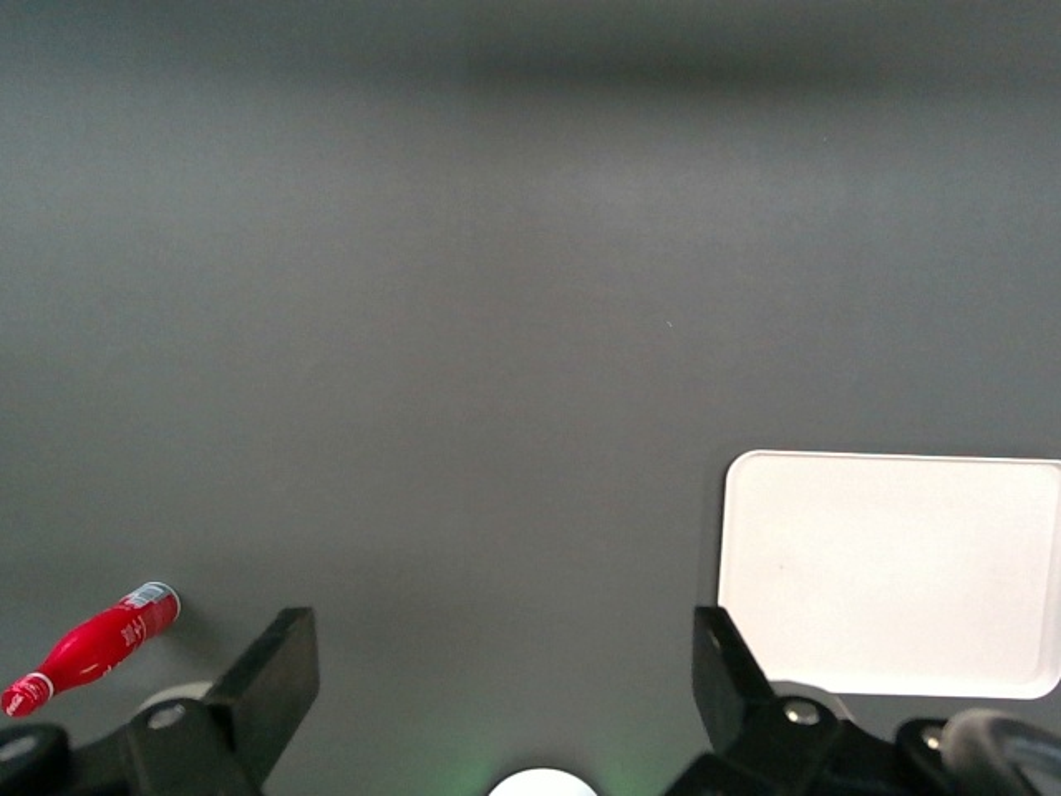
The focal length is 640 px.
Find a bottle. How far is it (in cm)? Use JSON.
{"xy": [101, 642], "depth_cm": 58.6}
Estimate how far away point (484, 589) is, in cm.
67.9
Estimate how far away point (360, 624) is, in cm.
68.3
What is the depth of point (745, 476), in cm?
66.5
